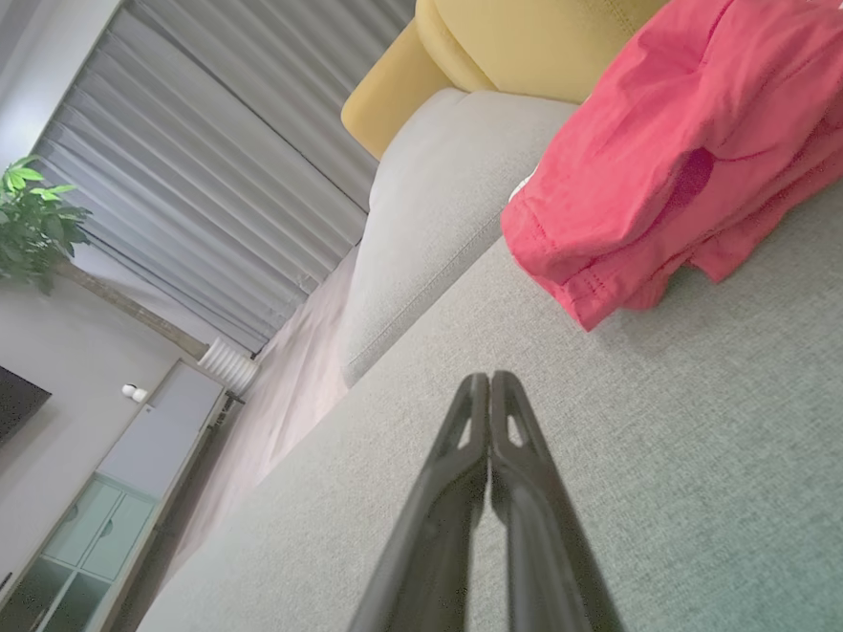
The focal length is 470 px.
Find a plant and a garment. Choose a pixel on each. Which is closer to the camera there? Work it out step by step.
Plant: at (11, 221), depth ~ 262.3 cm
Garment: at (713, 130), depth ~ 15.8 cm
Comparison: 15.8 < 262.3
Closer: garment
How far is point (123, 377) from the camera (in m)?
3.02
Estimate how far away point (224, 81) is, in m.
3.22
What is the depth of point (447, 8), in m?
1.22
